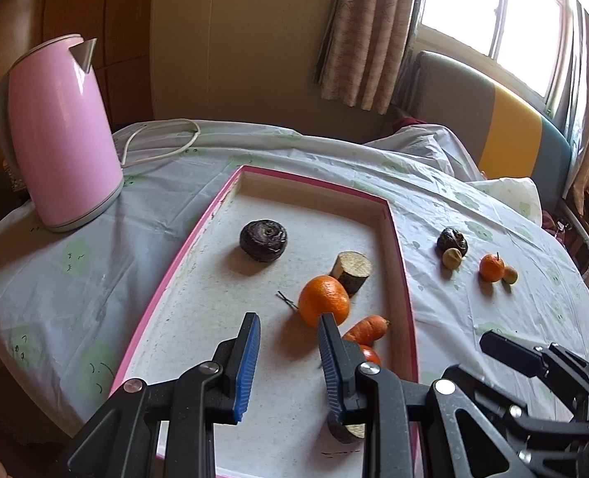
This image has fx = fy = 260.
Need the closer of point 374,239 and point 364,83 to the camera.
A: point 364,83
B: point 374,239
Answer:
B
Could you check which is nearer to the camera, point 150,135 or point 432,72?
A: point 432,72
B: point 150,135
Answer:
B
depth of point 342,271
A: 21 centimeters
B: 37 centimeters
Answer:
A
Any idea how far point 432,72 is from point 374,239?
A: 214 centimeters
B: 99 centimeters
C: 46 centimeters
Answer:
B
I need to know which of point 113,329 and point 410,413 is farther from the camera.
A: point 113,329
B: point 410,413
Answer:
A
